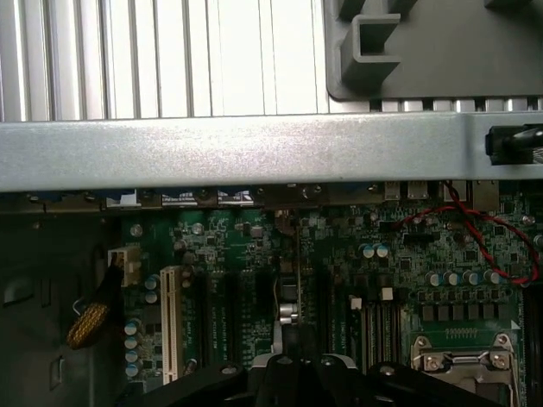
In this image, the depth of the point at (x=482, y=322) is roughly 23.1 cm.
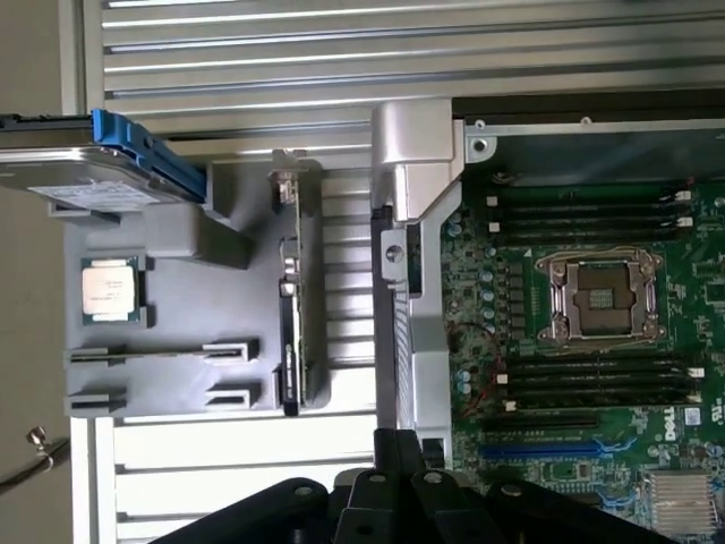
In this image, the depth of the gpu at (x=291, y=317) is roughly 29.1 cm.
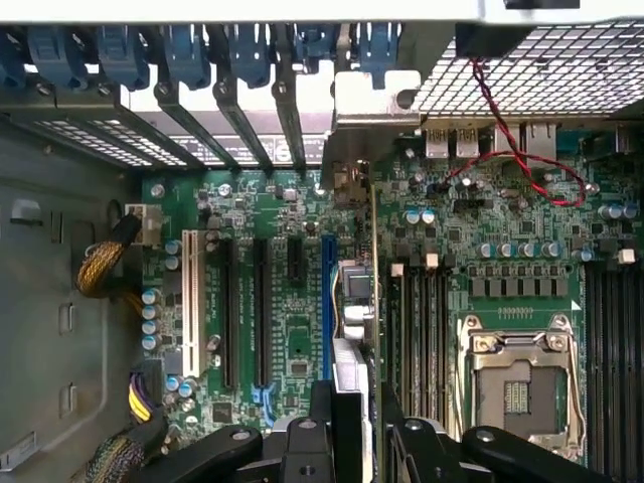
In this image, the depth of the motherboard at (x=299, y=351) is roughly 24.3 cm.
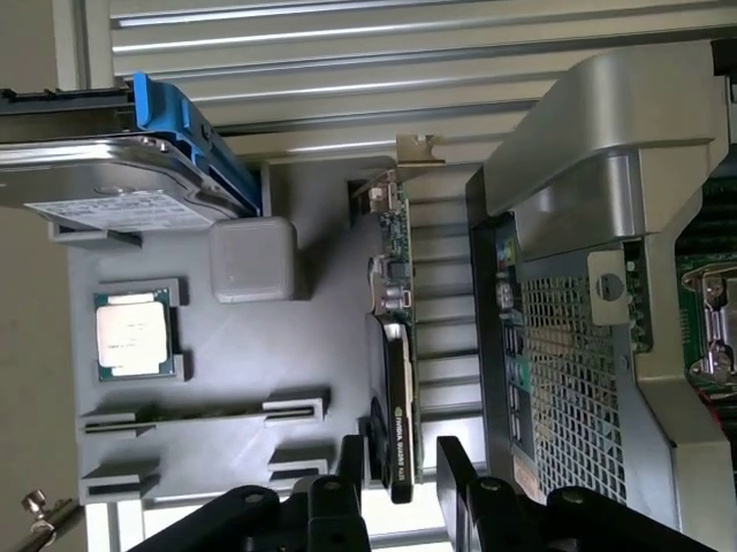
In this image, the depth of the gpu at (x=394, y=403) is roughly 21.5 cm.
